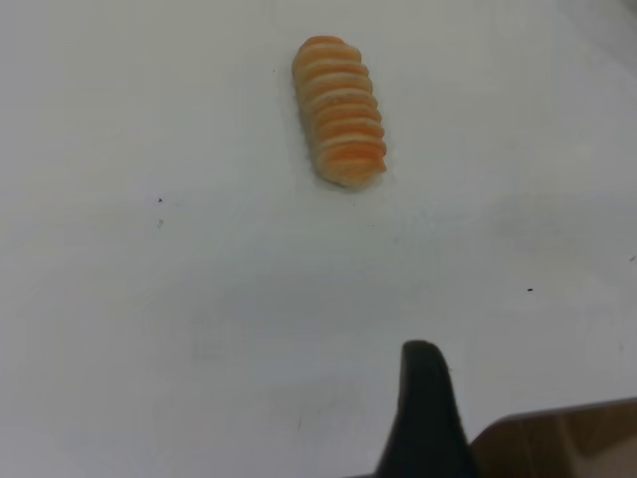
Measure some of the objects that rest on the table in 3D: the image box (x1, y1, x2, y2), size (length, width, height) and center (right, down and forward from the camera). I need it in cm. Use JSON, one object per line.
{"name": "brown bread roll", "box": [293, 36, 386, 188], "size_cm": [13.8, 6.0, 4.1], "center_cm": [1.7, -10.4, 51.0]}

